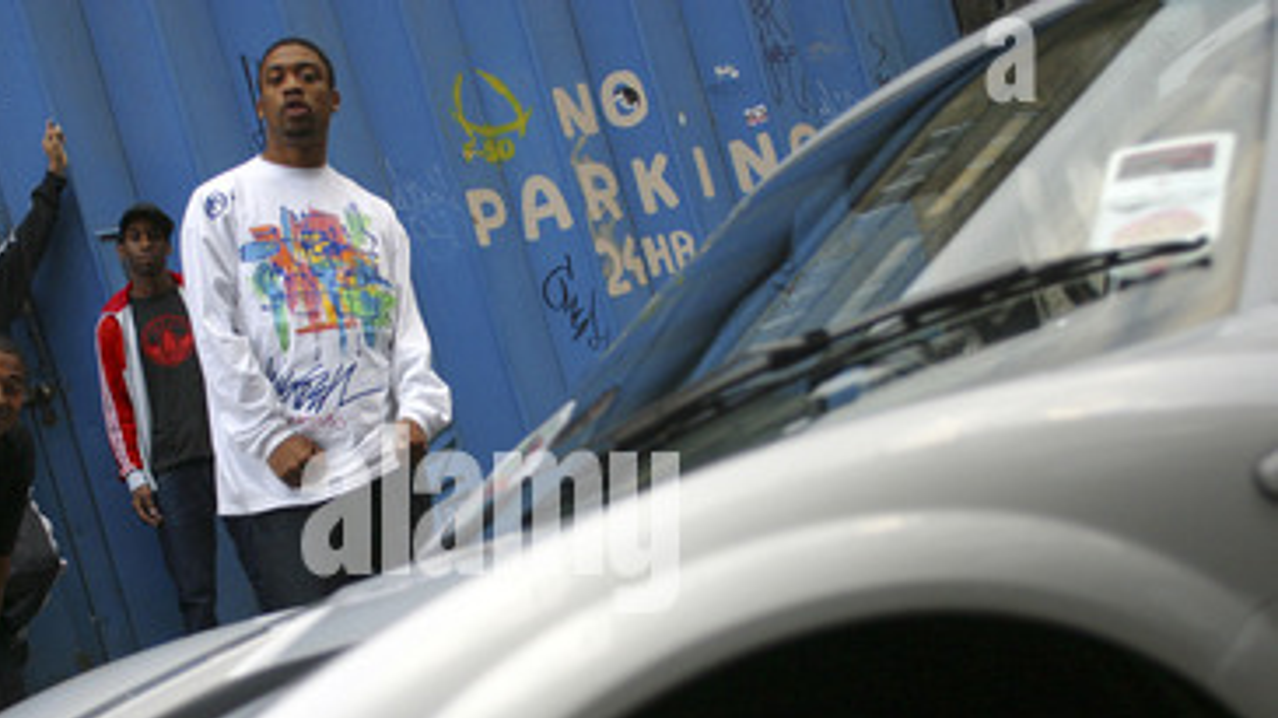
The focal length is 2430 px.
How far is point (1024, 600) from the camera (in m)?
2.639
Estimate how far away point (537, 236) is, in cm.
608.2
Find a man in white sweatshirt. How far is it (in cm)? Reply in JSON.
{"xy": [306, 348], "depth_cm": 458.1}
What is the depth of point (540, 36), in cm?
612.3
